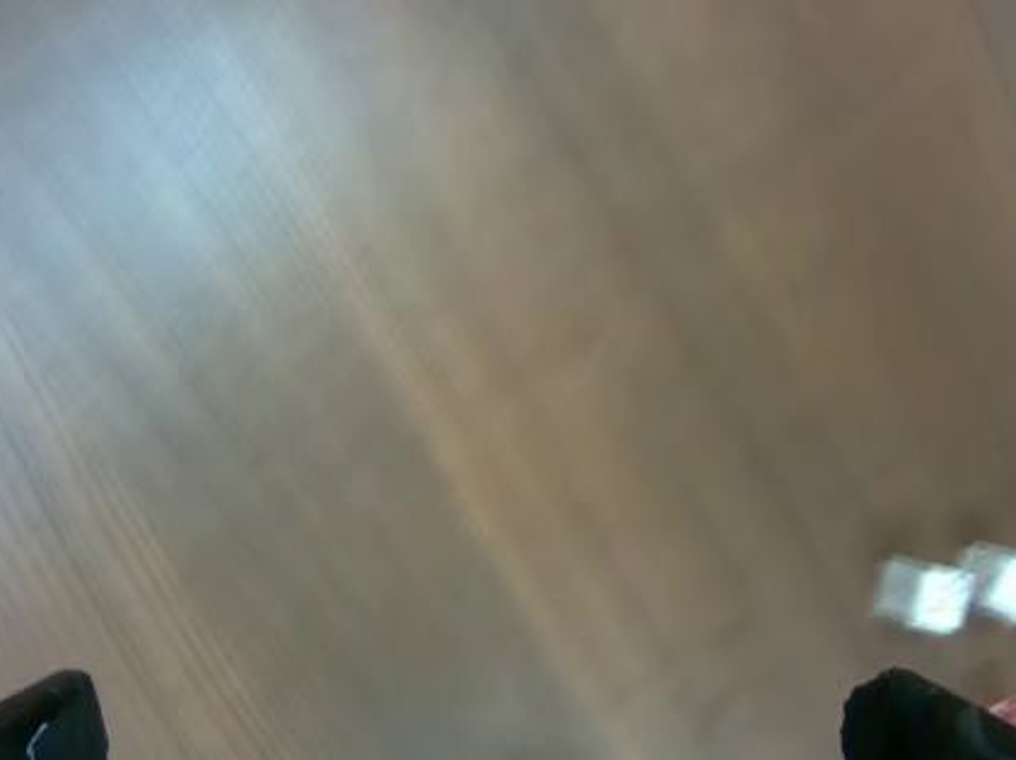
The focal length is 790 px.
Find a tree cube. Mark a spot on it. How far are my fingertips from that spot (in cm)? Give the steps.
Where the fingertips would meet: pixel (483, 714), depth: about 9.5 cm
Tree cube: pixel (925, 589), depth: about 40.6 cm
Ahead = object depth - fingertip depth = 40.6 - 9.5 = 31.1 cm
Right of the fingertips: about 22.7 cm
Down from the fingertips: about 4.6 cm
Total distance = sqrt(ahead^2 + right^2 + down^2) = sqrt(31.1^2 + 22.7^2 + 4.6^2) = 38.8 cm
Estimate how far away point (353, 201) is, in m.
0.347
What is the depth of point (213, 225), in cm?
33.1
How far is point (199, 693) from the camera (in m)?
0.335
